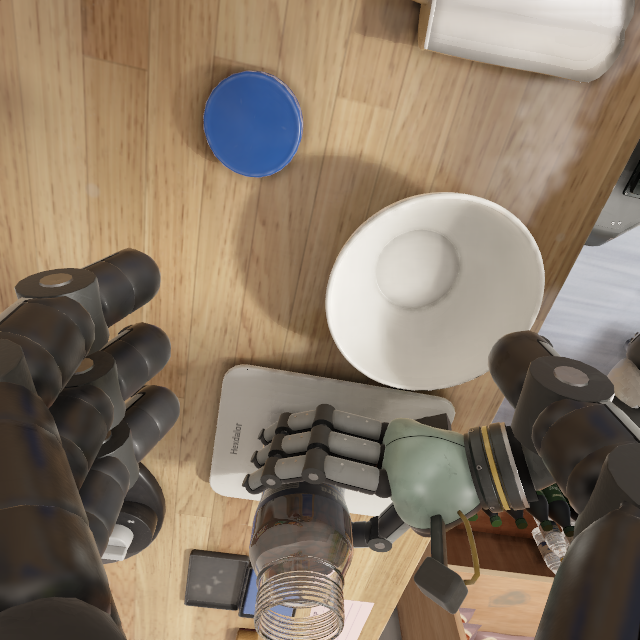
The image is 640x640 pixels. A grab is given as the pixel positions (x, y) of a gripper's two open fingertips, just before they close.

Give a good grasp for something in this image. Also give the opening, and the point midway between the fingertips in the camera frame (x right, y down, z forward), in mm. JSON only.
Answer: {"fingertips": [[213, 66], [294, 176]], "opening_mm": 86, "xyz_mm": [-44, -135, 307]}

